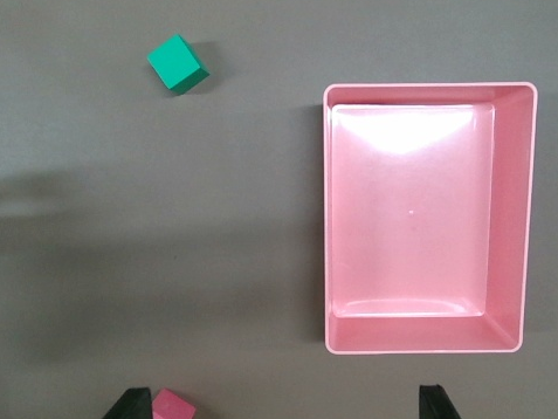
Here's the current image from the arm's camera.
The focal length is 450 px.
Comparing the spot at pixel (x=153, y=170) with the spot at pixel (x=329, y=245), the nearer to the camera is the spot at pixel (x=329, y=245).
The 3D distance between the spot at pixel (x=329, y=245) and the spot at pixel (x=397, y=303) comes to 163 mm.
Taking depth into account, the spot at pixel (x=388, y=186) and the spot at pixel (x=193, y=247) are 286 mm apart.
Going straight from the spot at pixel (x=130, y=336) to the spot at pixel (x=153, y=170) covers 248 mm.
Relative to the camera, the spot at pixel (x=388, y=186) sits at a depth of 612 mm.
